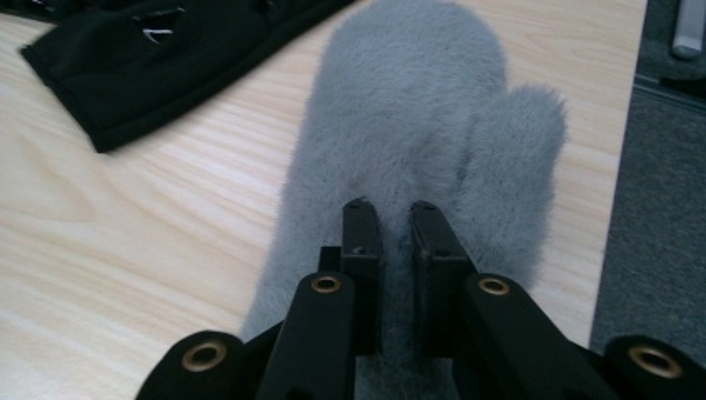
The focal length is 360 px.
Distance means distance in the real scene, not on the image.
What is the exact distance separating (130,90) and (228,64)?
5.0 centimetres

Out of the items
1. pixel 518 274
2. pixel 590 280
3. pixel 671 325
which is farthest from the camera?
pixel 671 325

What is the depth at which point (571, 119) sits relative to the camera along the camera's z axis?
0.600 ft

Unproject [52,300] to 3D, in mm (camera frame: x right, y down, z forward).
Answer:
(-126, 43, 151)

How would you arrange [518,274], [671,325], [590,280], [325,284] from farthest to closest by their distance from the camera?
[671,325] → [590,280] → [518,274] → [325,284]

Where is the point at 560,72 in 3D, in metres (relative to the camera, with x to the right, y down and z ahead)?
(0.113, -0.069, 0.196)

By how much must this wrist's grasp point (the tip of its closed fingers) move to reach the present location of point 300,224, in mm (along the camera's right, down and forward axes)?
(-29, 3, 28)

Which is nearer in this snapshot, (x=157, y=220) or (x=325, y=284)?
(x=325, y=284)

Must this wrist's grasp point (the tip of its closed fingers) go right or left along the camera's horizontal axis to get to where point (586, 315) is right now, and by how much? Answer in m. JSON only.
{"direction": "right", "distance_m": 0.086}

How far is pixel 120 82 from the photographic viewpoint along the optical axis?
0.178 m

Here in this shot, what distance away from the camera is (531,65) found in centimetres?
19.8

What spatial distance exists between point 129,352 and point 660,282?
102.7 cm

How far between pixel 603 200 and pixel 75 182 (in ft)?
0.822

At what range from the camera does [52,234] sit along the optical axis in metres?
0.163

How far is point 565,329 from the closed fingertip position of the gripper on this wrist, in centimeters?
9.3

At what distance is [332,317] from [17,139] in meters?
0.216

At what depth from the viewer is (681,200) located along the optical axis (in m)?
0.877

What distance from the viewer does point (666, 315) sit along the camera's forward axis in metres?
0.774

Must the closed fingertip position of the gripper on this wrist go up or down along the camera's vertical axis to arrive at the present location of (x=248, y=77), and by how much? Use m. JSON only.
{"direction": "up", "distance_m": 0.074}

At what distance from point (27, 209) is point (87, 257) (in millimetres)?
43

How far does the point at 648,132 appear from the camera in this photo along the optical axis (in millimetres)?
956

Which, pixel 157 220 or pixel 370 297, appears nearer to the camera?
pixel 370 297

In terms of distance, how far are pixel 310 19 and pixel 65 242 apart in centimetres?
17.0

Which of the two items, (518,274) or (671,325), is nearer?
(518,274)

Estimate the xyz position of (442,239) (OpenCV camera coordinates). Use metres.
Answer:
(0.020, 0.009, 0.081)

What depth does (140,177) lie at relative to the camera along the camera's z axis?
175 millimetres

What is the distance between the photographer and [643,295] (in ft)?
2.602
